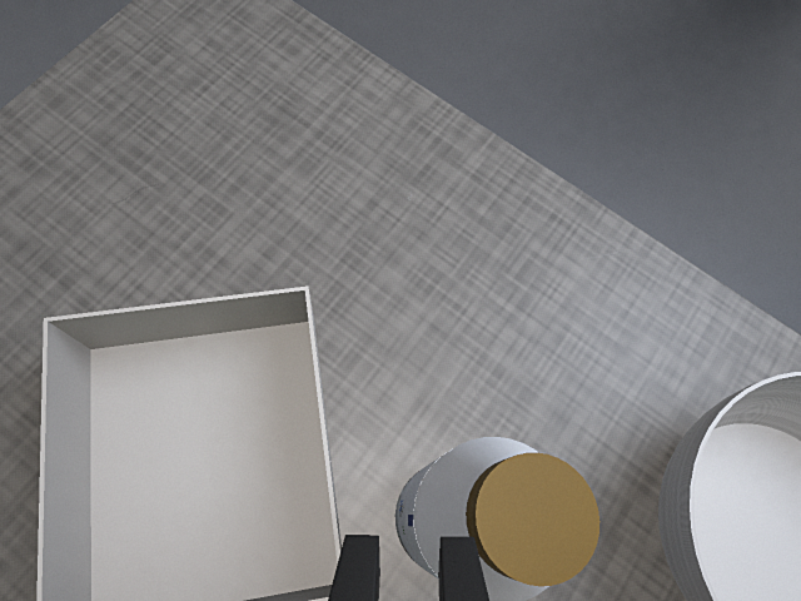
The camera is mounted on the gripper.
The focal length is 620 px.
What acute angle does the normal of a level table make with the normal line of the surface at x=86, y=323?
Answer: 90 degrees
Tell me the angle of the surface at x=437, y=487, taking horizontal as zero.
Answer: 68 degrees
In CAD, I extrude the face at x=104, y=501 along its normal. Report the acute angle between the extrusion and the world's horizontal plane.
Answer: 90 degrees
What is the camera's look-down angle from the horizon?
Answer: 70 degrees
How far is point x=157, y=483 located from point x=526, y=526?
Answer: 19 cm
